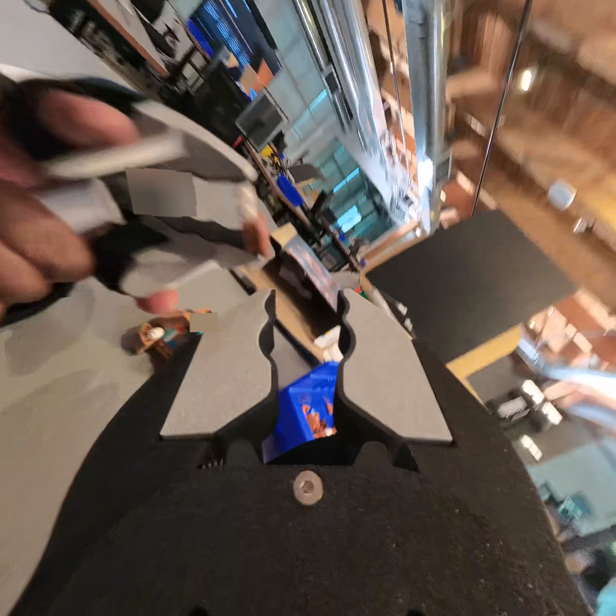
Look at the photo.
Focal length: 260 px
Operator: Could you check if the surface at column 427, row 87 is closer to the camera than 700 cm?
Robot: Yes.
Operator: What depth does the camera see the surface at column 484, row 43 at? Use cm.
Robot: 294.7 cm.
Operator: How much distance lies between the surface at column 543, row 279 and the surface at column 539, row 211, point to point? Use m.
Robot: 4.431 m.
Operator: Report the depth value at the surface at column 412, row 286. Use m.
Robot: 0.637 m.
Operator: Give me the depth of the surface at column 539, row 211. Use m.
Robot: 3.768 m.
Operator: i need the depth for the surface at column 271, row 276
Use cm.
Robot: 58.1 cm.
